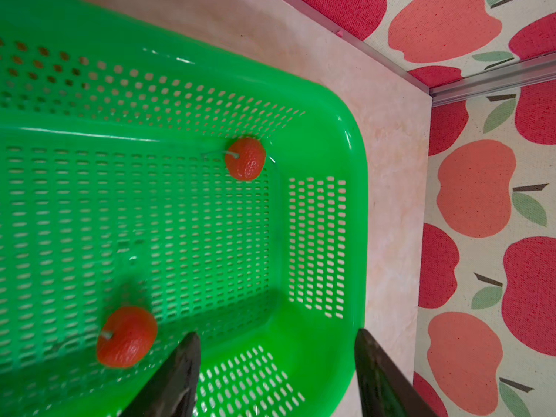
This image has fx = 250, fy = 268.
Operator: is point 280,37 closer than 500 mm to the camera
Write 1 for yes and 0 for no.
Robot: 1
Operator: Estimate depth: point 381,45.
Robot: 409 mm
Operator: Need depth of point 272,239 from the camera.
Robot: 283 mm
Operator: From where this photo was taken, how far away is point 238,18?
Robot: 245 mm
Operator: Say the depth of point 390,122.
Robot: 426 mm
